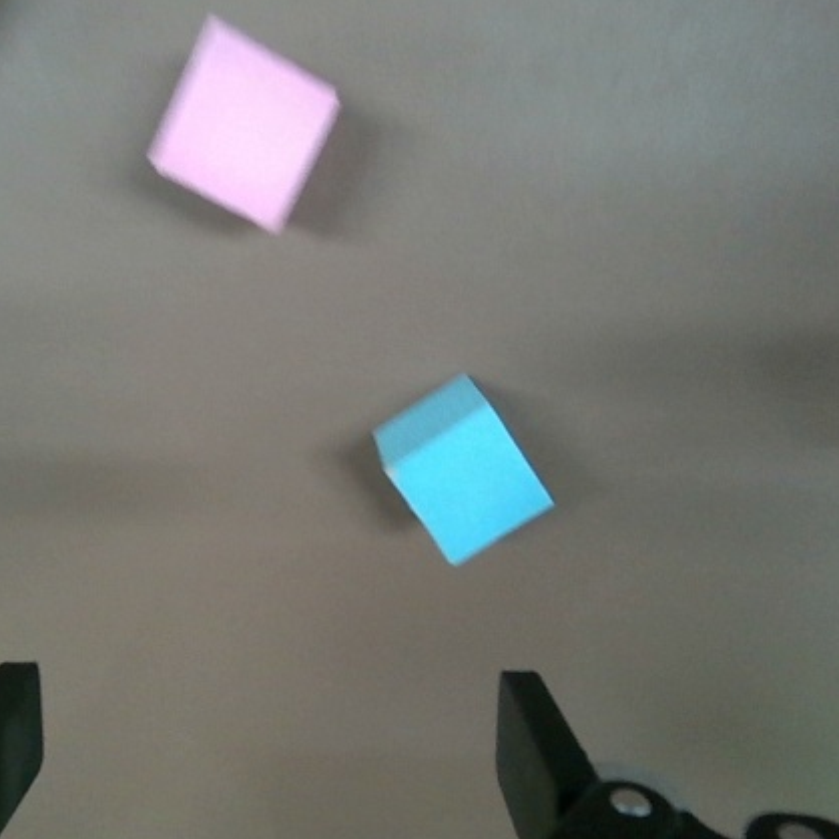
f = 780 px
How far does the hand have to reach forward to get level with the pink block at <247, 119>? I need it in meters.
0.174 m
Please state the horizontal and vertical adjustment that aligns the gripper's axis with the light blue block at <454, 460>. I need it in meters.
right by 0.073 m, up by 0.023 m
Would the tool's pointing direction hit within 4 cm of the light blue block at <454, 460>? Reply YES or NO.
NO
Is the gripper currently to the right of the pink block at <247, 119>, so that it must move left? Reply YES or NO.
YES
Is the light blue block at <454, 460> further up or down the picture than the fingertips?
up
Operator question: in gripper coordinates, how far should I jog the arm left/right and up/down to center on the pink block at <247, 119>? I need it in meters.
left by 0.020 m, up by 0.170 m
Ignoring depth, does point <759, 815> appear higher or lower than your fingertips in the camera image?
lower
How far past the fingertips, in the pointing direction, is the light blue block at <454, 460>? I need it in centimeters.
20.4 cm
